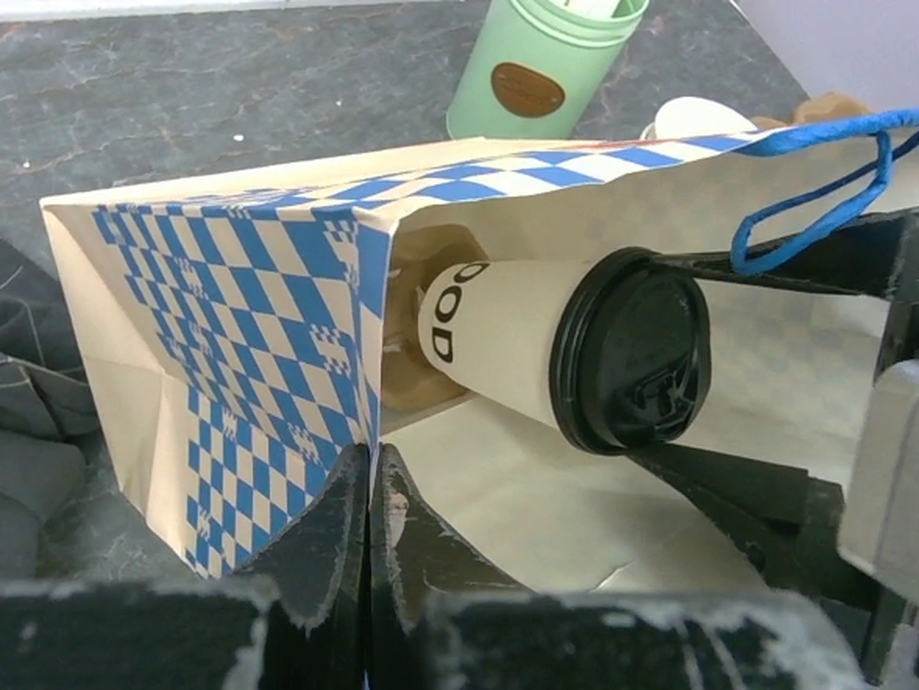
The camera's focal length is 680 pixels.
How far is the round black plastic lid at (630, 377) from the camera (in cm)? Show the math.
Actual span ~ 8.0 cm
Endpoints: (630, 248), (630, 448)
Span in the image = 448 - 248 = 200 px
Depth = focal length * actual span / span in the image = 680 * 8.0 / 200 = 27.2 cm
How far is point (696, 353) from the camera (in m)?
0.286
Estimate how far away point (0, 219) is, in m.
0.462
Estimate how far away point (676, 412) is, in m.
0.283
